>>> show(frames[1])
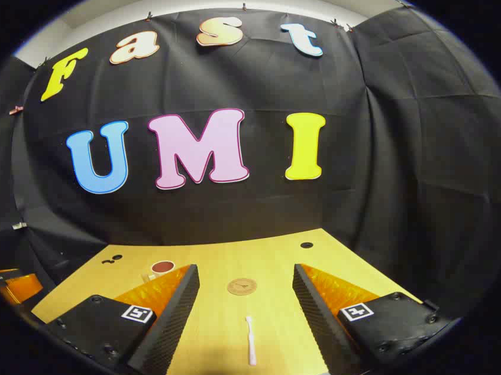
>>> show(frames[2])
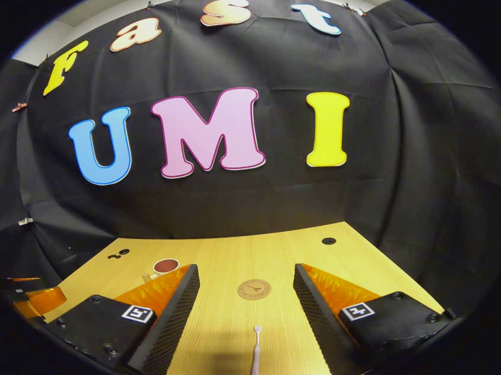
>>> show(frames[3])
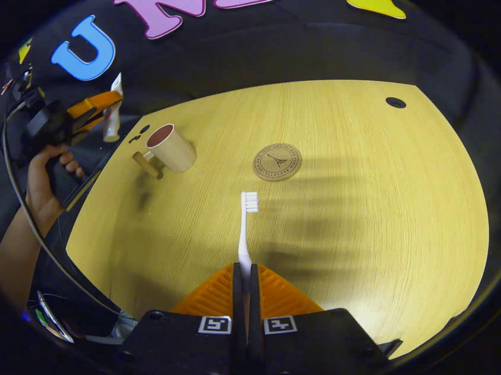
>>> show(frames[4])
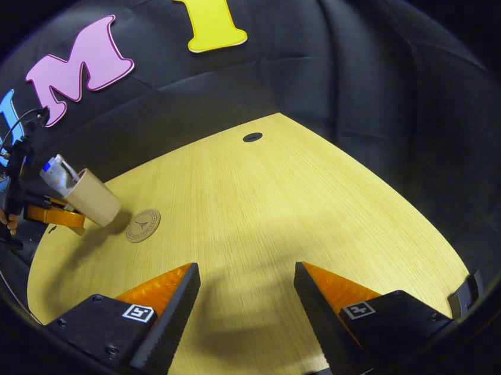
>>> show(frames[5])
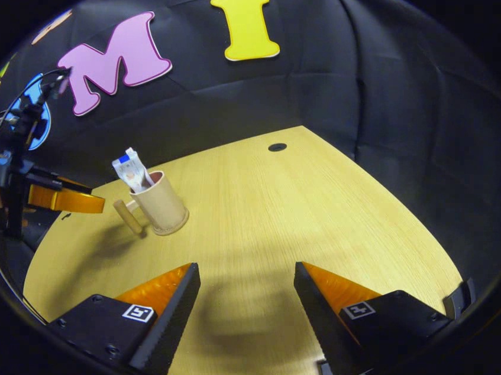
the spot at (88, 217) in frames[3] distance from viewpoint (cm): 47.1
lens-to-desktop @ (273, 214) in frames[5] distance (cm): 31.3
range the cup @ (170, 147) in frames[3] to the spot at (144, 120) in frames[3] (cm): 52.9
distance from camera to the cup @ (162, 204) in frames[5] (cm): 30.4
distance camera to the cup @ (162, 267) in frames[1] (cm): 48.3
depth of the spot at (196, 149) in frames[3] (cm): 45.8
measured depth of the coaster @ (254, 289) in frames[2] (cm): 44.3
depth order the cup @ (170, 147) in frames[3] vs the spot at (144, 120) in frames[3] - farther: spot at (144, 120) in frames[3]
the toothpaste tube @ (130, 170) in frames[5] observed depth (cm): 25.6
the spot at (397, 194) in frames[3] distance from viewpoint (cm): 23.9
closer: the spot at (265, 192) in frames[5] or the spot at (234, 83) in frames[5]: spot at (265, 192) in frames[5]
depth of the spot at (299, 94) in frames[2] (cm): 56.0
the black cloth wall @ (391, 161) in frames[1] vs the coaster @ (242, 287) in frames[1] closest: coaster
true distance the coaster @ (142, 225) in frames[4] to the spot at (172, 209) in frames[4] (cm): 7.3
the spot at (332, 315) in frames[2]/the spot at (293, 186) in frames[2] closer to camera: spot at (332, 315) in frames[2]
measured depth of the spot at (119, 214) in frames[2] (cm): 67.8
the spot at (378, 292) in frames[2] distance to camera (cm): 32.4
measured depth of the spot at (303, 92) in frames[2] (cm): 55.9
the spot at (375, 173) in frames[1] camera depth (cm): 76.2
